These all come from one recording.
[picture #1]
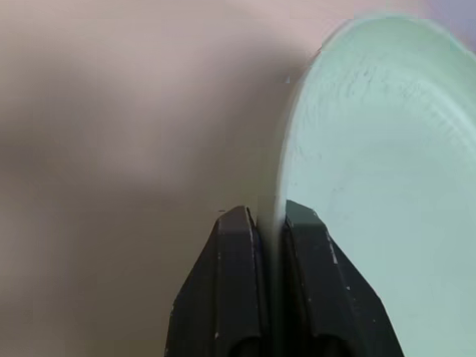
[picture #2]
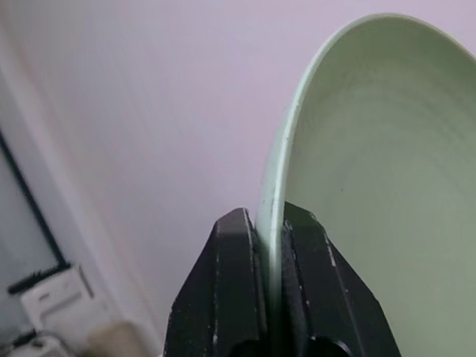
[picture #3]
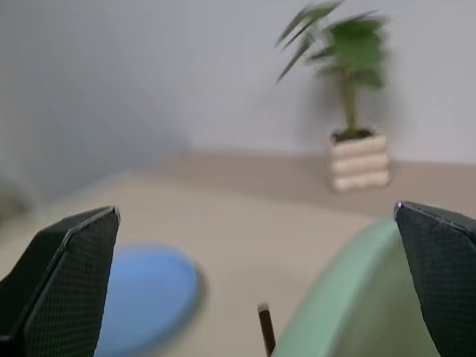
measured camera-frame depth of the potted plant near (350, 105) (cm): 61.9
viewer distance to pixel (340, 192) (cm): 62.7
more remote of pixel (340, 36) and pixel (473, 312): pixel (340, 36)
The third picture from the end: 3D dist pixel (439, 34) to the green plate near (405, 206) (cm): 9.1
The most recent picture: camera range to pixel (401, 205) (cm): 10.2
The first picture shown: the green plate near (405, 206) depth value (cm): 15.7
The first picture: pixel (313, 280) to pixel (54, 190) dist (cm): 8.8
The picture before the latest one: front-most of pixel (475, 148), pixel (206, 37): pixel (475, 148)
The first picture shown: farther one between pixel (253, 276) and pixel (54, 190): pixel (54, 190)
